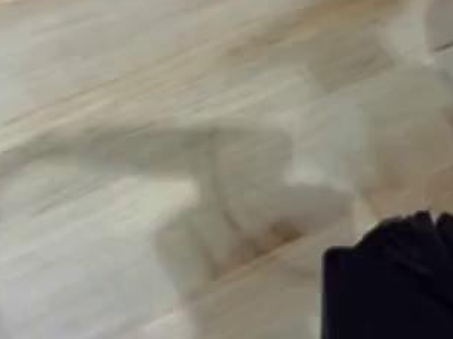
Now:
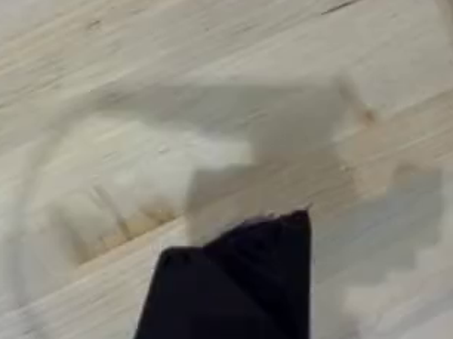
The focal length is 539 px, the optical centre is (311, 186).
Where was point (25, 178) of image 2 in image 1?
[166, 194]
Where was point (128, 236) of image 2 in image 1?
[257, 252]
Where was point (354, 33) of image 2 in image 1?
out of view
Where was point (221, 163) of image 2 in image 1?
[344, 185]
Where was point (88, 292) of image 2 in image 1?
[219, 306]
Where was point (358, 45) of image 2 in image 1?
out of view
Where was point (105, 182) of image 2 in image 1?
[240, 200]
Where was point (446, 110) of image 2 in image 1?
out of view
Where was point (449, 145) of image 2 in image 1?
out of view
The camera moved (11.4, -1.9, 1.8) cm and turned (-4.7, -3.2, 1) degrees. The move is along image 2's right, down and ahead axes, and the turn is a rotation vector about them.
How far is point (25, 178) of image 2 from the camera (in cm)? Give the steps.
In image 1: (166, 194)
Lens distortion: small
Without the rotation = (166, 194) rotated by (4.7, 3.2, -1) degrees = (197, 152)
Shift in x = 197 - 25 = 172 px
Pixels from centre = 197 - 311 = -114 px
Depth = (focal length * move right - pixels from centre * move ahead) / shift = (539 * 11.4 - (-114) * 1.8) / 172 = (6144.6 - (-205.2)) / 172 = 6349.8 / 172 = 36.9 cm
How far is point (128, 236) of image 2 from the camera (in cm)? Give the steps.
In image 1: (257, 252)
Lens distortion: small
Without the rotation = (257, 252) rotated by (4.7, 3.2, -1) degrees = (288, 208)
Shift in x = 288 - 128 = 160 px
Pixels from centre = 288 - 311 = -23 px
Depth = (focal length * move right - pixels from centre * move ahead) / shift = (539 * 11.4 - (-23) * 1.8) / 160 = (6144.6 - (-41.4)) / 160 = 6186 / 160 = 38.7 cm
